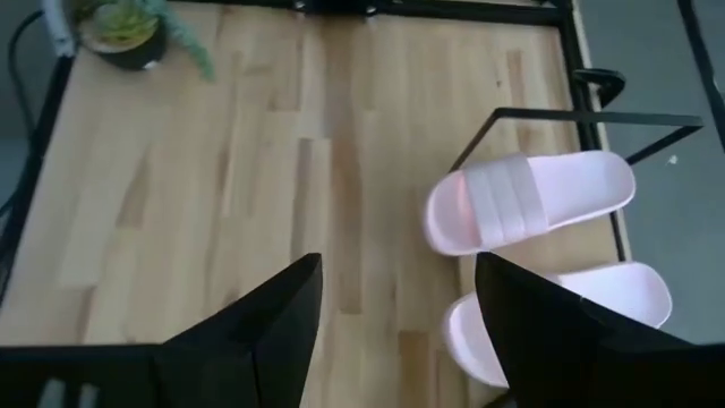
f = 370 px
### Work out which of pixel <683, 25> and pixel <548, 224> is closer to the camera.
Pixel <548, 224>.

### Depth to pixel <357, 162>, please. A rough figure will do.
499 millimeters.

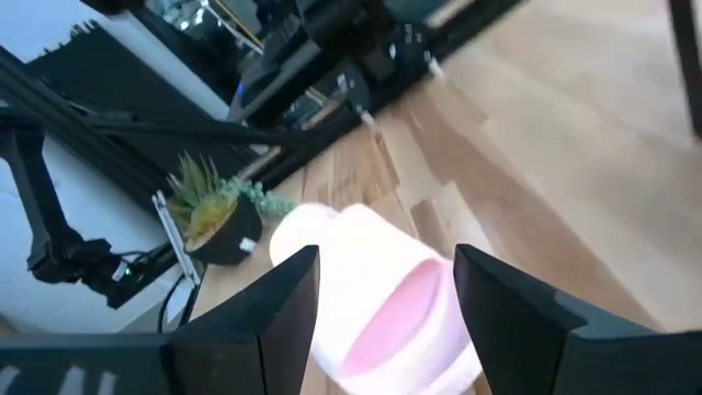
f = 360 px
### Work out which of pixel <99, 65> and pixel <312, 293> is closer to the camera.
Pixel <312, 293>.

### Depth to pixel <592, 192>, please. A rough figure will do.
211 millimeters.

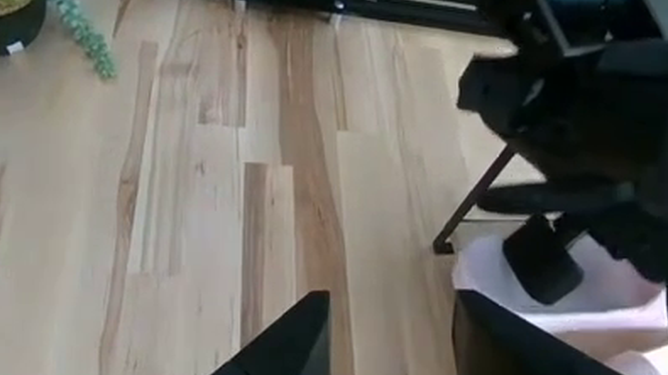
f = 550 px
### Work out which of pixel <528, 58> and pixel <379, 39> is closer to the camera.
Pixel <528, 58>.

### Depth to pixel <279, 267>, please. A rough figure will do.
456 millimeters.

